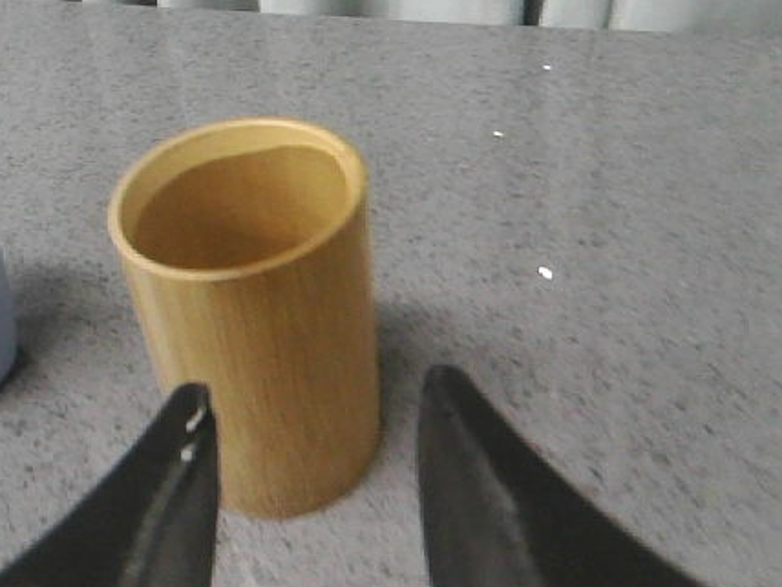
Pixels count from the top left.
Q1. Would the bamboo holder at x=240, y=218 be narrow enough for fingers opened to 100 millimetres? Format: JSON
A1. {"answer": true}

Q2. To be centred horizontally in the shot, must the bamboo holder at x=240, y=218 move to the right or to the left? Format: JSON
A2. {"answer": "right"}

